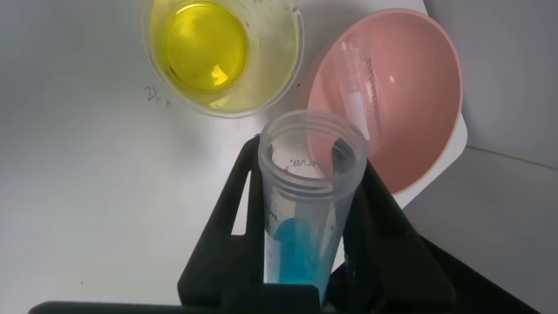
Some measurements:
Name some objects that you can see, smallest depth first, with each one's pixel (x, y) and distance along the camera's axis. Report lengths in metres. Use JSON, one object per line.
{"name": "yellow liquid", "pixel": [205, 47], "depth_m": 0.227}
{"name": "clear plastic cup", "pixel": [274, 30], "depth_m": 0.246}
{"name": "pink bowl", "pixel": [418, 78], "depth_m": 0.262}

